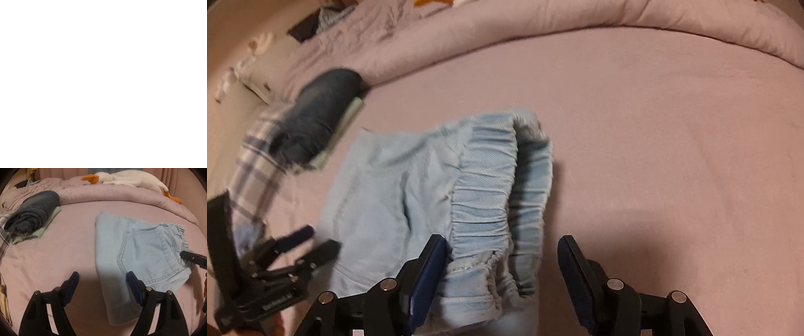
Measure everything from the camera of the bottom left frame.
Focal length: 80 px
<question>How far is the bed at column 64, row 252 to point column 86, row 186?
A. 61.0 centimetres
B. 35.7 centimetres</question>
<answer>B.</answer>
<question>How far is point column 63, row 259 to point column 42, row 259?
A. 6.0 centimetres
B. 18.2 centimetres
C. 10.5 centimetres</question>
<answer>A.</answer>
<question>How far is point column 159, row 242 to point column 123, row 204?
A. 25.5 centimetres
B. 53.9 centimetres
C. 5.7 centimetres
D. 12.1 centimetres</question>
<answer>A.</answer>
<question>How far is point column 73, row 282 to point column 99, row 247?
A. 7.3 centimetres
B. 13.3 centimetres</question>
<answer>A.</answer>
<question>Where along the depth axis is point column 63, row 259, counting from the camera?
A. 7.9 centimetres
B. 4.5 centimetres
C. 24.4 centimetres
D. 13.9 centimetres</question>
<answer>D.</answer>
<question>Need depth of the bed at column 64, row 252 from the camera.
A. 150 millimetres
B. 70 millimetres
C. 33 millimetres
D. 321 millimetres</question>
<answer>A.</answer>
